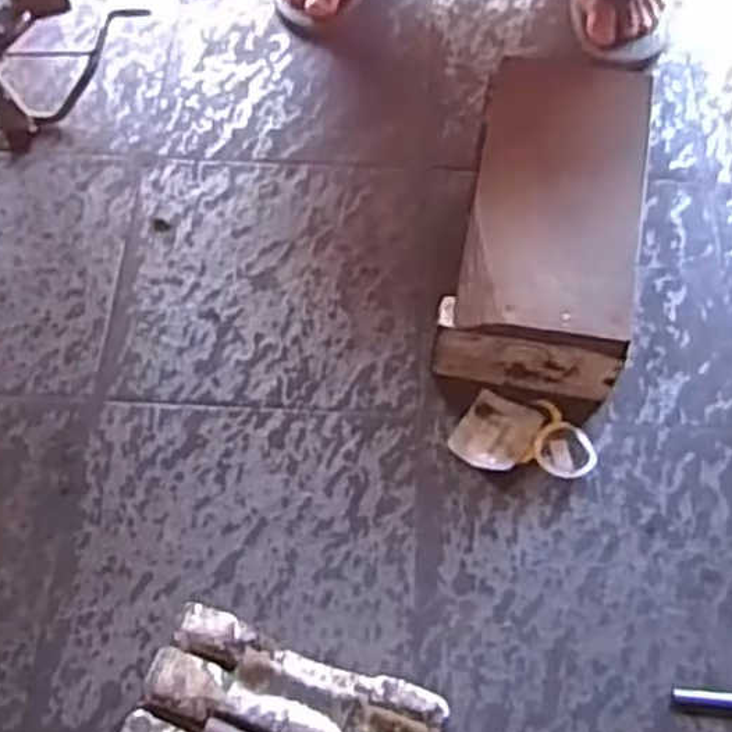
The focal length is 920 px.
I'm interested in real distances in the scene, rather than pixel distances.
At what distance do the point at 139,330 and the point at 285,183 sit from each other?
0.229m

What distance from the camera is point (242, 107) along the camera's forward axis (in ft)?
3.396

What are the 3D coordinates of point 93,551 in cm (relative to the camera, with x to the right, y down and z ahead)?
(-22.9, 15.7, 76.3)

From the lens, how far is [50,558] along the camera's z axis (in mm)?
760

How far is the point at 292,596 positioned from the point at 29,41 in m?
0.745

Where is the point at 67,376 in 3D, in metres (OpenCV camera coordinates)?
(-0.280, 0.011, 0.858)

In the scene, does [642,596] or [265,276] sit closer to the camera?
[642,596]

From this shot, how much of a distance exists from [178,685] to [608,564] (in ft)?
1.185

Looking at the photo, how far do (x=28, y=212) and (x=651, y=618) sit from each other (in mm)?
717

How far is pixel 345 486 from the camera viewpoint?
79.7cm

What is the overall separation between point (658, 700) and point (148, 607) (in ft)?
1.347

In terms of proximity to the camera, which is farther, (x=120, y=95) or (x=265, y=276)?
(x=120, y=95)

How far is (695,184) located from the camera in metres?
0.987

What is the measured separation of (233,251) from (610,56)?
19.61 inches

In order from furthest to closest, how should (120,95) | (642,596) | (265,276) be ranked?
1. (120,95)
2. (265,276)
3. (642,596)

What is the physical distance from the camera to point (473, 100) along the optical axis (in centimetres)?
103.7

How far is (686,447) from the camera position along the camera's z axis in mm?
823

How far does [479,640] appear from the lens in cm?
72.9

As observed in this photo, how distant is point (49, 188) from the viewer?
973mm

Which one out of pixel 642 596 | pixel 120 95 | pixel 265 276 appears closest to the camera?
pixel 642 596

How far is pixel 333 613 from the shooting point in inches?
29.00

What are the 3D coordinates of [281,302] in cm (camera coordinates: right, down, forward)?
(-8.2, -6.0, 89.9)
